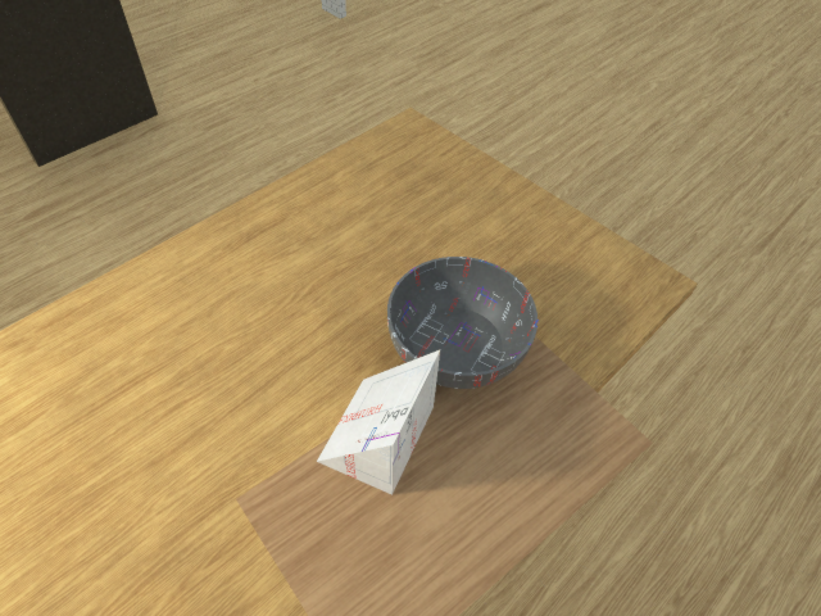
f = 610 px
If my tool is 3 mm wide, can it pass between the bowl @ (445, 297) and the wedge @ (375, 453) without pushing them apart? Yes.
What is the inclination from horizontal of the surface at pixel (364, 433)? 53 degrees.
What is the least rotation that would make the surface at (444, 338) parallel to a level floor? 0 degrees.
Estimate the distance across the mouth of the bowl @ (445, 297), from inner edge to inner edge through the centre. 181 mm.
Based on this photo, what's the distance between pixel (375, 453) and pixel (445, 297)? 293 mm.
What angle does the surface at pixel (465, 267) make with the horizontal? 84 degrees.
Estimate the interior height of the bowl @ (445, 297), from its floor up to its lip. 69 mm.
